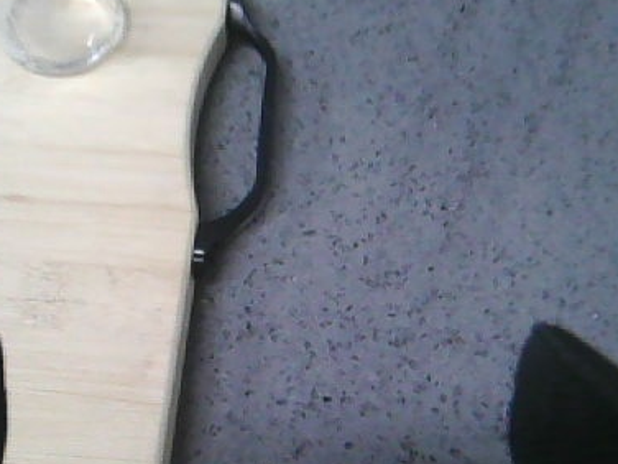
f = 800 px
What is the depth value of the spot at pixel (403, 180)? Report lengths in cm.
28.0 cm.
Depth reading at the spot at pixel (234, 463)? Report lengths in cm.
23.9 cm.
Is the distance from the camera to the spot at pixel (587, 426) greater than the distance to the spot at pixel (257, 140)?
No.
In this picture, how far from the camera is the spot at pixel (590, 165)? Report lengths in cm.
28.5 cm.
How much distance separates the camera from the spot at pixel (258, 203)? Report lengths in cm.
26.6 cm.
